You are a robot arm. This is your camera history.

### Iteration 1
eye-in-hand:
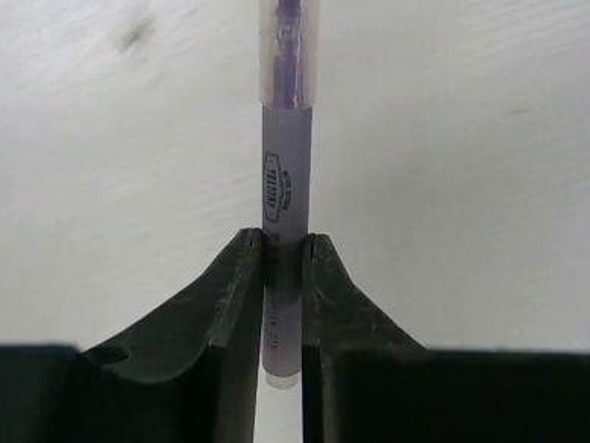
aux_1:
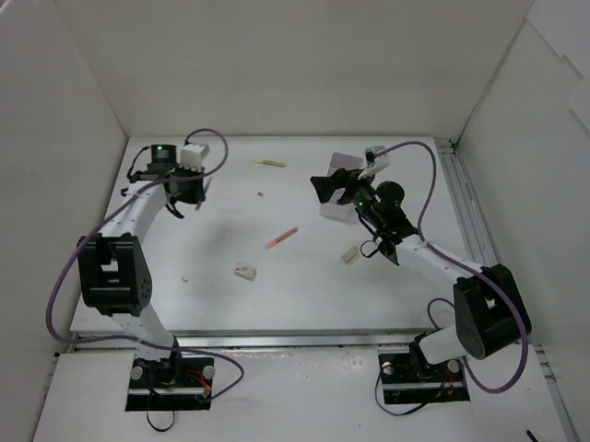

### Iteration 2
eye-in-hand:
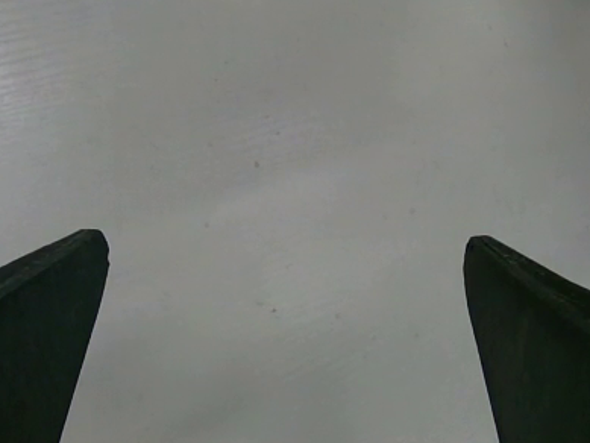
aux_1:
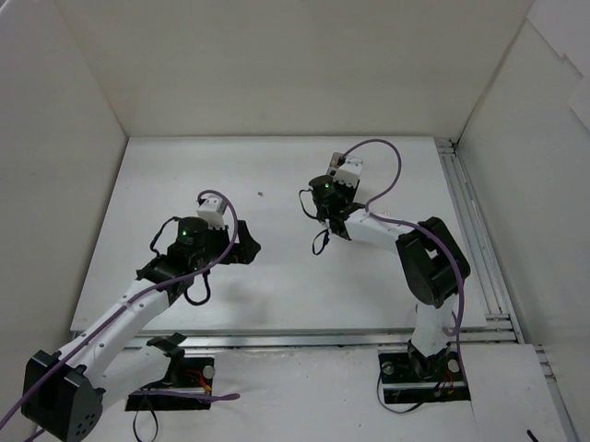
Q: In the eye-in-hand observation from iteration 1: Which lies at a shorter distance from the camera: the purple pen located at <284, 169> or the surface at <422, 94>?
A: The purple pen located at <284, 169>
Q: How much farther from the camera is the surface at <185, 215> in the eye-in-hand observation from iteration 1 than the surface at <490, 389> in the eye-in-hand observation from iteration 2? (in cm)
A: 12.9 centimeters
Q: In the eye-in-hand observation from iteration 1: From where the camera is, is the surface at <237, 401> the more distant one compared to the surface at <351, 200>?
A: No
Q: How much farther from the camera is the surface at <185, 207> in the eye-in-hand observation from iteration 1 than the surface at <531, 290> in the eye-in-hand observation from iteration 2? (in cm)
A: 15.3 centimeters
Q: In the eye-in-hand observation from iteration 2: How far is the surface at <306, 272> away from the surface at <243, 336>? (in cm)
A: About 4.5 centimeters
